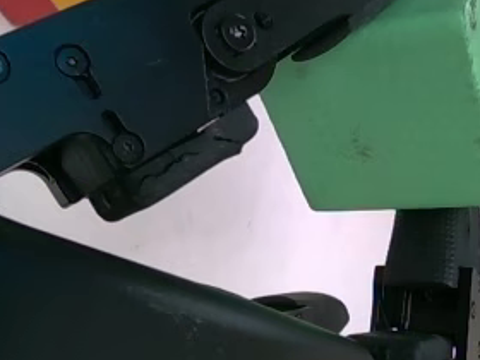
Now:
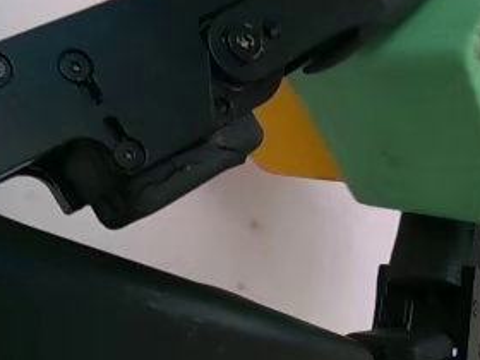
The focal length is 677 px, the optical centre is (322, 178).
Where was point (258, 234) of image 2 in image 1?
hidden
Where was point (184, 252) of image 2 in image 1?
hidden
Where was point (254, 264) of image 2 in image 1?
hidden
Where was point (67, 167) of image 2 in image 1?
on the gripper
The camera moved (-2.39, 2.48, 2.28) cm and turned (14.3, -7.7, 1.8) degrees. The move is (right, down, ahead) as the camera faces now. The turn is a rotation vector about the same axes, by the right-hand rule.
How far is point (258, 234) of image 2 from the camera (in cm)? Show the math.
Same point in image 1: hidden, so can't triangulate
Depth ≈ 27.6 cm
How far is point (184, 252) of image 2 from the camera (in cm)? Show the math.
Same point in image 1: hidden, so can't triangulate
Depth ≈ 25.0 cm
